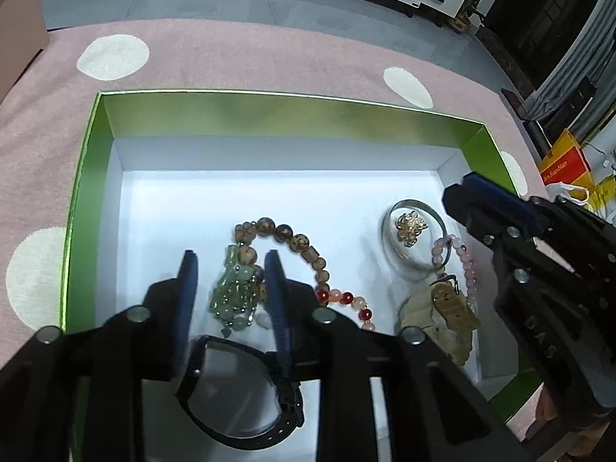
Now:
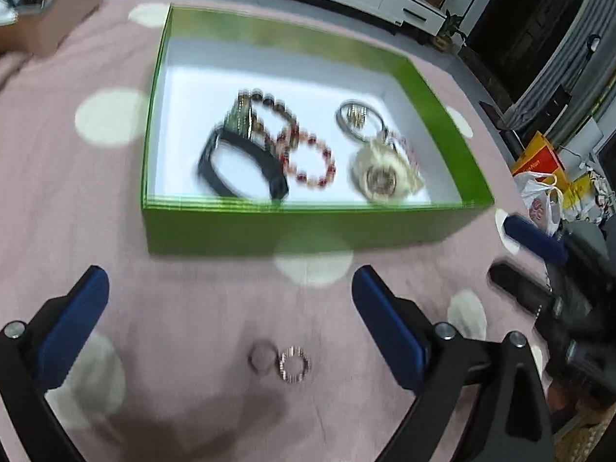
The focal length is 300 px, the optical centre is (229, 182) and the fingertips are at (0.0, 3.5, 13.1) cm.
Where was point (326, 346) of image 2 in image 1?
out of view
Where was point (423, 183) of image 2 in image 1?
[478, 324]
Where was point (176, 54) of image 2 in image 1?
[132, 158]
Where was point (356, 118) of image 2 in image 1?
[409, 231]
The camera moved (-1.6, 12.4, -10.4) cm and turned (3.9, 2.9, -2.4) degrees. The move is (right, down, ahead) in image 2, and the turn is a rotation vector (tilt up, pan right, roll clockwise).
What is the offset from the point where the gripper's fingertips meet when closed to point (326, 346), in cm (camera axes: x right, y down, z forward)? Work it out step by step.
Same point in image 1: out of view, so can't triangulate
Depth ~ 17.4 cm
Right of the camera ~ 6.6 cm
Down from the camera ~ 11.2 cm
From the fingertips = (right, down, depth) - fingertips = (6.6, 11.2, 17.4) - (0.0, 3.5, 13.1) = (6.6, 7.7, 4.3) cm
Is that point where the fingertips would close? no
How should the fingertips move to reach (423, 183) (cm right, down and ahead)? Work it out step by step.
Same point in image 1: (478, 324)
Lens distortion: too large to triangulate
Depth ~ 25.5 cm
Right of the camera ~ 19.5 cm
Down from the camera ~ 0.1 cm
From the fingertips = (right, down, depth) - fingertips = (19.5, 0.1, 25.5) - (0.0, 3.5, 13.1) = (19.5, -3.4, 12.4) cm
Is that point where the fingertips would close? no
